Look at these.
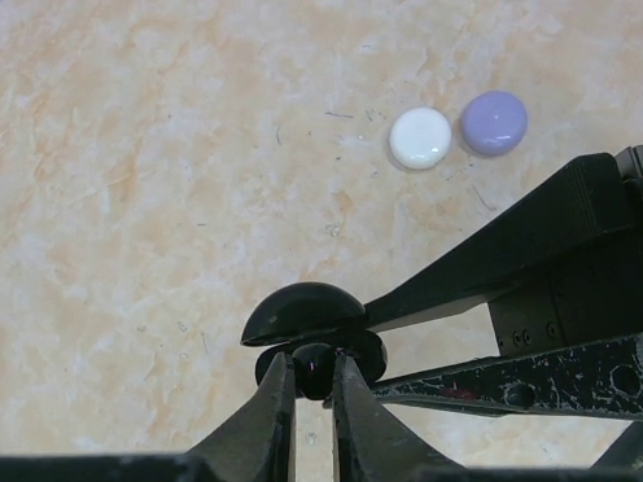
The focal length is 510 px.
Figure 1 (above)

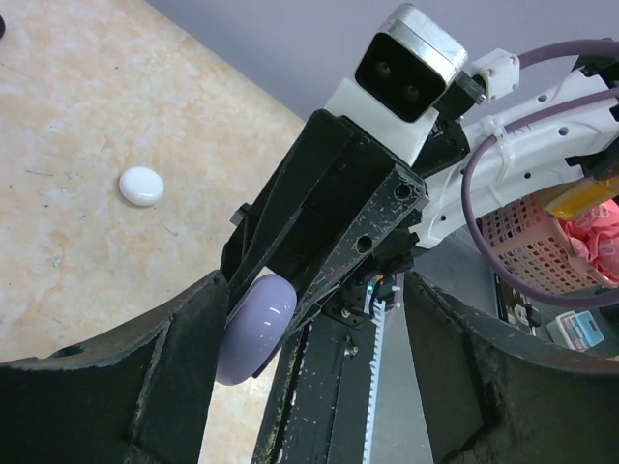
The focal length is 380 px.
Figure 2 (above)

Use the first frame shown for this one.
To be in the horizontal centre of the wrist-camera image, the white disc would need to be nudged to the left.
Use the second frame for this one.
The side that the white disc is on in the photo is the left.
